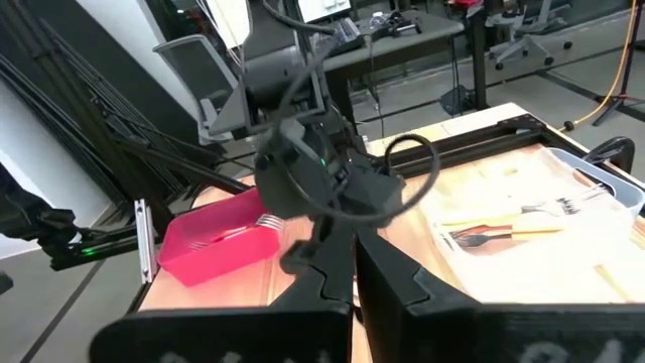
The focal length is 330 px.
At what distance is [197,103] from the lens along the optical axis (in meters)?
2.218

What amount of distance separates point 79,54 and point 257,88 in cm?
279.9

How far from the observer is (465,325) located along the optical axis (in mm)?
40

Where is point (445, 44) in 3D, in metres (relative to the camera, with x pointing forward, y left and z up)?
(0.892, -0.322, 0.374)

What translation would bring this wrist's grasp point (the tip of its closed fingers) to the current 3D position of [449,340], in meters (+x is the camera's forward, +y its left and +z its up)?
(-0.066, -0.006, -0.003)

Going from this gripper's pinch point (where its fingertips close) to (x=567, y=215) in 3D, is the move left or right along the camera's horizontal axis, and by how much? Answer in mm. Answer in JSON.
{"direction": "right", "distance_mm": 264}

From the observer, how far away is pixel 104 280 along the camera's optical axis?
204.2 centimetres

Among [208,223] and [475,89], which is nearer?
[208,223]

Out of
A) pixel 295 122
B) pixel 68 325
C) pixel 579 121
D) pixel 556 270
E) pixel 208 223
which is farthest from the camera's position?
pixel 579 121

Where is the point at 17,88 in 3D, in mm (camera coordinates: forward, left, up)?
(2155, 2078, 617)

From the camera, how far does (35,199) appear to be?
23.94 inches

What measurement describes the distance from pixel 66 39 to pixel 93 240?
7.777 ft

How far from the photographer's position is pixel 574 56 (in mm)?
2864

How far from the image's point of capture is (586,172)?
0.387m

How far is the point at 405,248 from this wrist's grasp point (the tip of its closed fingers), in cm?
37.8

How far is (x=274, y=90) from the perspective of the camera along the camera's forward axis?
11.93 inches

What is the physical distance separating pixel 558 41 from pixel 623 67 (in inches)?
52.66

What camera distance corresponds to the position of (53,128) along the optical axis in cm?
236.2

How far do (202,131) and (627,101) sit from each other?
2.824 meters

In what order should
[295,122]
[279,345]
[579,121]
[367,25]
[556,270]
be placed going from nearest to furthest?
[279,345], [295,122], [556,270], [367,25], [579,121]

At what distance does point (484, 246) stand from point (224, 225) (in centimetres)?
43.1

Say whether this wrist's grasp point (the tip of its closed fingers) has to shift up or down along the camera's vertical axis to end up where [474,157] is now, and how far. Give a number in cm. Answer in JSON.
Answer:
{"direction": "up", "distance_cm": 6.0}

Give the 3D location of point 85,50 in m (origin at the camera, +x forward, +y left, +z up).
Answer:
(2.398, 1.814, 0.965)

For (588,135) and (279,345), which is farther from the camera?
(588,135)

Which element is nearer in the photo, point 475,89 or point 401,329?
point 401,329

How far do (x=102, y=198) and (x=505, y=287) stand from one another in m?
3.257

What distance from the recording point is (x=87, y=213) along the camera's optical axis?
2665mm
